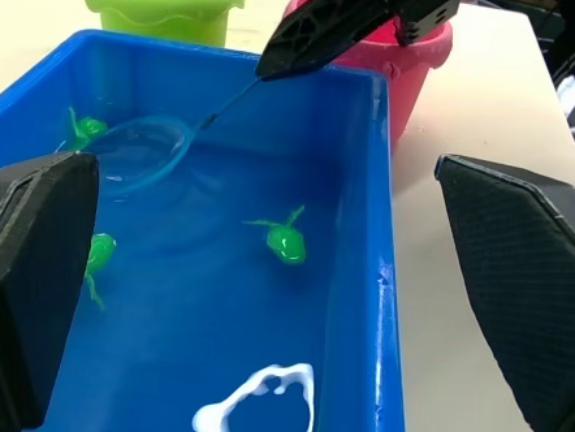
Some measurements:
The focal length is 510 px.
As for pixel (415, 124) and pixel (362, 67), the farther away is pixel (415, 124).
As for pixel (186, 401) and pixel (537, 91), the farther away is pixel (537, 91).
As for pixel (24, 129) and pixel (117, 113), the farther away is pixel (117, 113).
